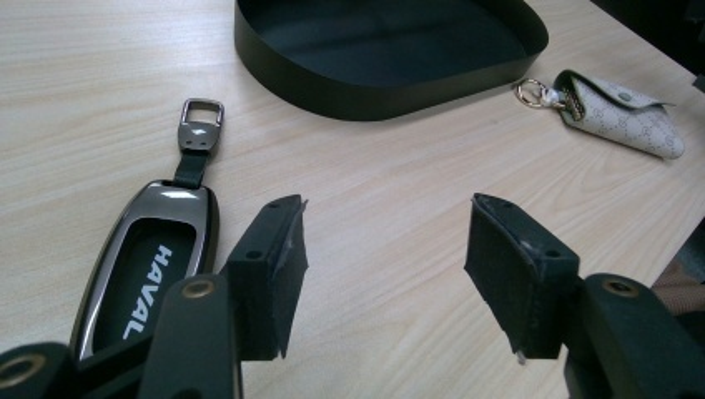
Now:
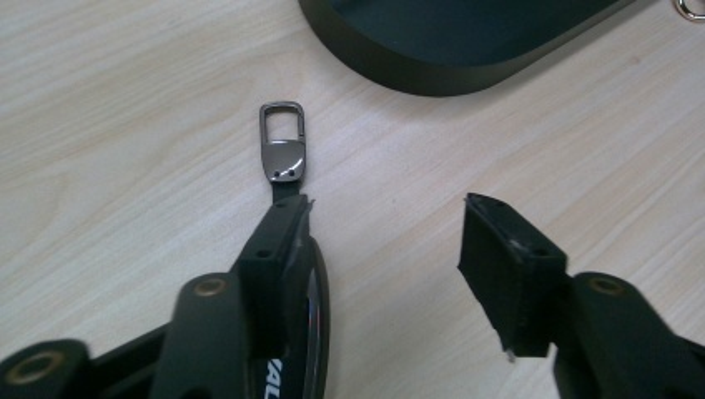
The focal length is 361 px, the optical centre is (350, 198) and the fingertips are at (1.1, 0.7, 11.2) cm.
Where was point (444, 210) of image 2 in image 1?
[341, 197]
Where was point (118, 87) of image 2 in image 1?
[55, 70]
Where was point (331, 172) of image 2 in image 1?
[241, 156]
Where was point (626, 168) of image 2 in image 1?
[494, 188]
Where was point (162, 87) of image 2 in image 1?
[98, 77]
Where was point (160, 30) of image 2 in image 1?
[110, 42]
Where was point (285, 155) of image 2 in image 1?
[200, 132]
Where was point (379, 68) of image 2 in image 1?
[296, 90]
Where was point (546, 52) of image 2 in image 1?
[426, 102]
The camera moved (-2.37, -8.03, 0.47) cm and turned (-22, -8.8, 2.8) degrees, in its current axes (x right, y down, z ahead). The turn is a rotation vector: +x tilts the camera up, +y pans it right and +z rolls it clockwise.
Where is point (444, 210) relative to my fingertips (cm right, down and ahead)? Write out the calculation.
Same point in image 1: (341, 197)
Lens distortion: small
Without the rotation = (341, 197) rotated by (22, 8.8, -2.8) degrees = (395, 49)
Disparity in y = 49 - 210 = -161 px
Pixels from centre = 49 - 198 = -149 px
Depth = (focal length * move down - pixels from centre * move ahead) / disparity = (361 * (-8.03) - (-149) * 0.47) / (-161) = (-2898.83 - (-70.03)) / (-161) = -2828.8 / (-161) = 17.6 cm
Right of the camera = (x - centre x) * depth / focal length = (444 - 350) * 17.6 / 361 = 4.6 cm
Down from the camera = (y - centre y) * depth / focal length = (210 - 198) * 17.6 / 361 = 0.6 cm
From the fingertips = (right, down, depth) - fingertips = (4.6, 0.6, 17.6) - (1.1, 0.7, 11.2) = (3.5, -0.1, 6.4) cm
Between the fingers? no
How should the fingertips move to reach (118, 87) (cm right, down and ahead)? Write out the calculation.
Same point in image 1: (55, 70)
Lens distortion: small
Without the rotation = (55, 70) rotated by (22, 8.8, -2.8) degrees = (76, -74)
Disparity in y = -74 - 87 = -161 px
Pixels from centre = -74 - 198 = -272 px
Depth = (focal length * move down - pixels from centre * move ahead) / disparity = (361 * (-8.03) - (-272) * 0.47) / (-161) = (-2898.83 - (-127.84)) / (-161) = -2770.99 / (-161) = 17.2 cm
Right of the camera ~ -11.2 cm
Down from the camera ~ -5.4 cm
From the fingertips = (right, down, depth) - fingertips = (-11.2, -5.4, 17.2) - (1.1, 0.7, 11.2) = (-12.3, -6.1, 6.0) cm
Between the fingers? no
